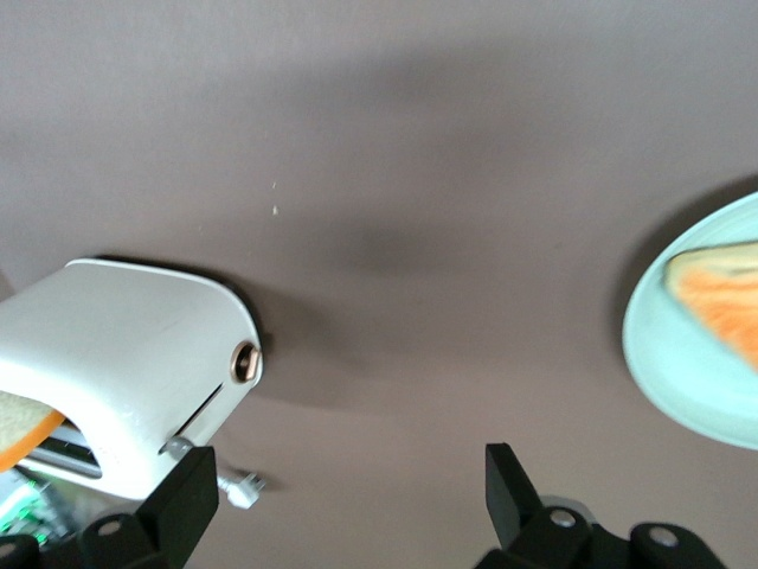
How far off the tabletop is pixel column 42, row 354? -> Approximately 13.8 cm
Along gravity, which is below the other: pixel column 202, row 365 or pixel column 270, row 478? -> Pixel column 270, row 478
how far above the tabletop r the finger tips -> Approximately 20.8 cm
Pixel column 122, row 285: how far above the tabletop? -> Approximately 4.7 cm
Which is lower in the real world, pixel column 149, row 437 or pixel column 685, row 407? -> Pixel column 685, row 407
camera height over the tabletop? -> Approximately 30.4 cm
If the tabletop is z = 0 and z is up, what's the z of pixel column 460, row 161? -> Approximately 0.0 cm
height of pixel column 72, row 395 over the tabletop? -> Approximately 15.6 cm
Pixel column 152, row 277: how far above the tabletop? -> Approximately 2.7 cm
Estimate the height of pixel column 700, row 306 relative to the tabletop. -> Approximately 3.1 cm
